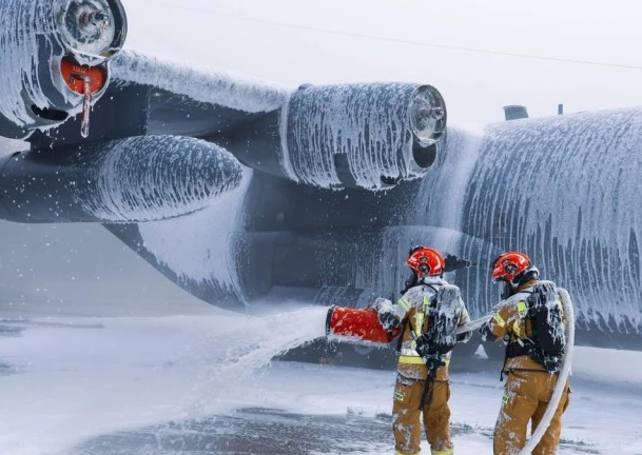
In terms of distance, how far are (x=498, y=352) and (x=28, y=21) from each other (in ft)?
35.5

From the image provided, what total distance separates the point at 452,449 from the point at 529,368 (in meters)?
0.91

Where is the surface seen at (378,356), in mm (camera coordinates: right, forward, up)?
(926, 13714, -2065)

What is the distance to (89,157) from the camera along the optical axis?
1030 centimetres

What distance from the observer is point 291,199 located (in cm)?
1306

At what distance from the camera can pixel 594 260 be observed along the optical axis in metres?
10.2

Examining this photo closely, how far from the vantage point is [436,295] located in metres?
6.12

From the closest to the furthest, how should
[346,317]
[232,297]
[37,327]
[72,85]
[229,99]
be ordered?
[346,317], [72,85], [229,99], [232,297], [37,327]

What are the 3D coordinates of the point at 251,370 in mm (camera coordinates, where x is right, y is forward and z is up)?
(-1006, 12328, -2065)

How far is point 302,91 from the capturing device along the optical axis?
36.8ft

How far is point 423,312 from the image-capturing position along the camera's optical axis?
6067 millimetres

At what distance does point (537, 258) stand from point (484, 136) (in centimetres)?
234

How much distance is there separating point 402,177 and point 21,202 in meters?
4.98

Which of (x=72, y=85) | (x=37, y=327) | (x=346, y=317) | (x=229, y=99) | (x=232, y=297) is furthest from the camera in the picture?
(x=37, y=327)

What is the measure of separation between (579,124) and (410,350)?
6.17 metres

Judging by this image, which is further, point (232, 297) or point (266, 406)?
point (232, 297)

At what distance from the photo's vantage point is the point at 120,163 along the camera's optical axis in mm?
9743

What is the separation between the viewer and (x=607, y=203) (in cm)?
1014

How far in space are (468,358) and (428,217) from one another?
474 centimetres

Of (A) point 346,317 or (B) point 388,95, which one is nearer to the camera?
(A) point 346,317

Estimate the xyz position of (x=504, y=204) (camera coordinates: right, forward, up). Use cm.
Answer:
(236, 1112, 29)

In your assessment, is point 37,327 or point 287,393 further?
point 37,327

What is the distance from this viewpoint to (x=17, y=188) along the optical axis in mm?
11093
